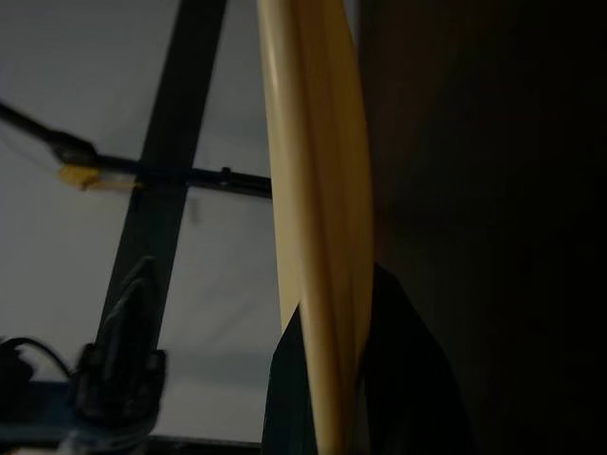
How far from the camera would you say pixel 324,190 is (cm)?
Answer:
It's roughly 6.8 centimetres from the lens.
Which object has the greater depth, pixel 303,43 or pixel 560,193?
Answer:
Pixel 560,193, by depth.
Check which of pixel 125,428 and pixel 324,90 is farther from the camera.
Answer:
That's pixel 125,428.
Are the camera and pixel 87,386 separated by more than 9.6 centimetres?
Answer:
yes
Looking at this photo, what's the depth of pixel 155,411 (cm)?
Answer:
26.2 centimetres.
